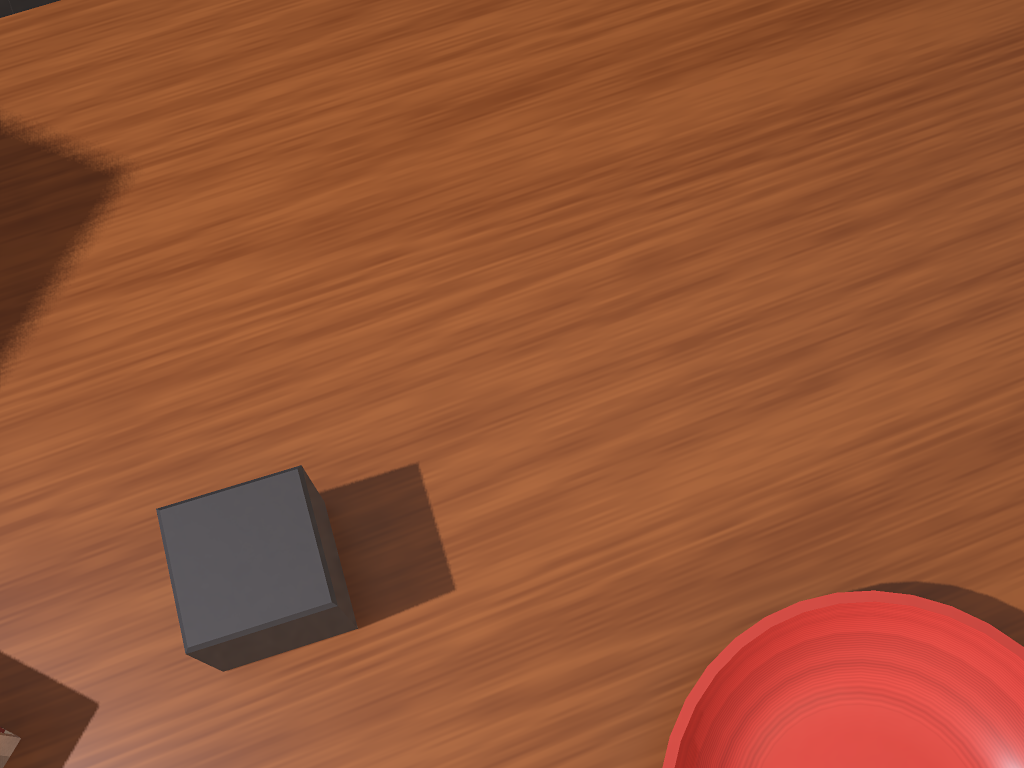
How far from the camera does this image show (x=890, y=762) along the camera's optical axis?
0.295 m

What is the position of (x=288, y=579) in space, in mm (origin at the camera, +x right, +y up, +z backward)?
(-58, -51, -278)

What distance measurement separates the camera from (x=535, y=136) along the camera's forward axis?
37.6 centimetres

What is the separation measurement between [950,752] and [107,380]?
0.902ft

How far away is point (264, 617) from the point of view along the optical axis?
0.275 m

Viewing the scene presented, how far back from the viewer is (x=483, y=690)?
1.006 feet

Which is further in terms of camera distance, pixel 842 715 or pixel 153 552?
pixel 153 552

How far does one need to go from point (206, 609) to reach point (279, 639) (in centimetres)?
2.5

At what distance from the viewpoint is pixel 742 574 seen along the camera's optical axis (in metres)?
0.319

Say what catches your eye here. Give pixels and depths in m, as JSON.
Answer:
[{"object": "cube", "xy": [255, 570], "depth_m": 0.279}]

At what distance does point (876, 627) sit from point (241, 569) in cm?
17.3

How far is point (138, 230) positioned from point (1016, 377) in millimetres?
292

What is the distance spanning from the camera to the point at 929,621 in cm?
29.1

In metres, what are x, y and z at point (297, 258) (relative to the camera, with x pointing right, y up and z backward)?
(-0.072, 0.042, -0.358)

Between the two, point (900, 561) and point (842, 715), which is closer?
point (842, 715)

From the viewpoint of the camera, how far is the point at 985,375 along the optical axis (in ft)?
1.122

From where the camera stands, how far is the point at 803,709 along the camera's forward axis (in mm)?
300

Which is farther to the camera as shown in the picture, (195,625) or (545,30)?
(545,30)
